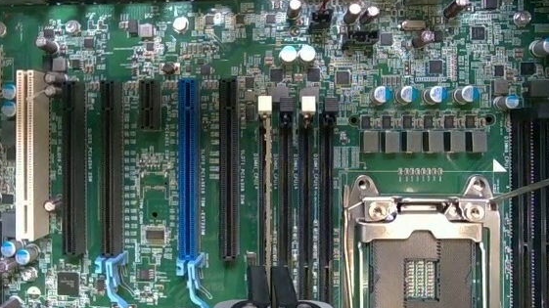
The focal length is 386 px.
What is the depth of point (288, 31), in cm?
20.0
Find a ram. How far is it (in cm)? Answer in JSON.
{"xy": [266, 187], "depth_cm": 19.0}
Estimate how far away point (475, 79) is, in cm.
19.3
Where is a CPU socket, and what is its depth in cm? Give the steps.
Location: (421, 277)
Edges: (344, 264), (500, 265)
Apparent span = √((500 − 344)² + (265 − 264)²) = 156 px
Physical span ≈ 7.7 cm
Depth = focal length × physical span ÷ apparent span = 386 × 7.7 ÷ 156 = 19.1 cm
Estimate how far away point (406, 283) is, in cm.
19.3
